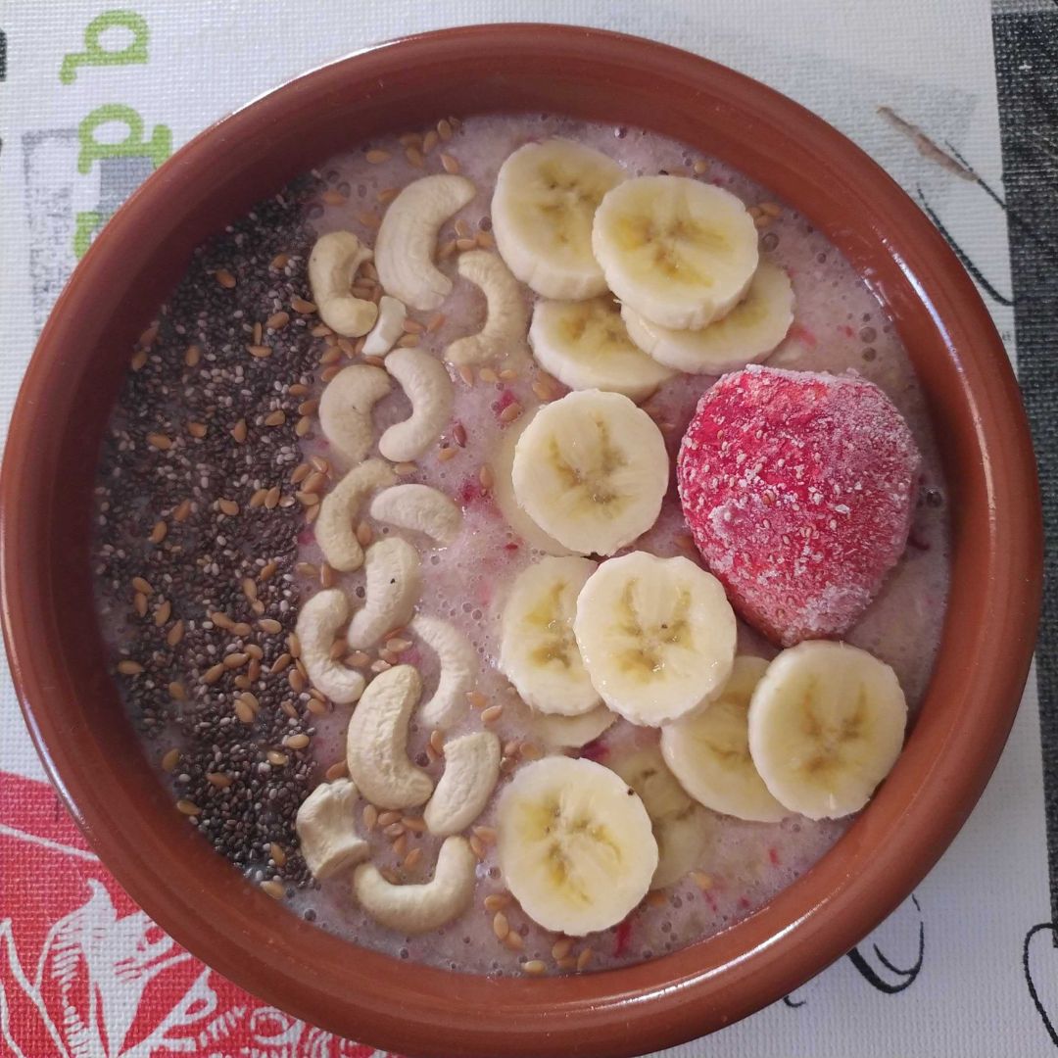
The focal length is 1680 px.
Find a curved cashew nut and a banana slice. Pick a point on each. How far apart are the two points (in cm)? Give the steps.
Curved cashew nut: pixel (386, 742), depth ~ 28.8 cm
Banana slice: pixel (825, 727), depth ~ 28.3 cm
Difference across the image ~ 7.5 cm
Depth difference = 28.8 - 28.3 = 0.5 cm
Distance = sqrt(difference across the image**2 + depth difference**2) = sqrt(7.5**2 + 0.5**2) = 7.5 cm
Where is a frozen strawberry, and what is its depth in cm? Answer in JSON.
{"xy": [798, 495], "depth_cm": 27.4}
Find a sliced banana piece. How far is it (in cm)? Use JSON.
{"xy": [574, 845], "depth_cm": 28.6}
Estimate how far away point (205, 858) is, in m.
0.29
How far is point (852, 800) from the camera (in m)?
0.28
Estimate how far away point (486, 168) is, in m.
0.30
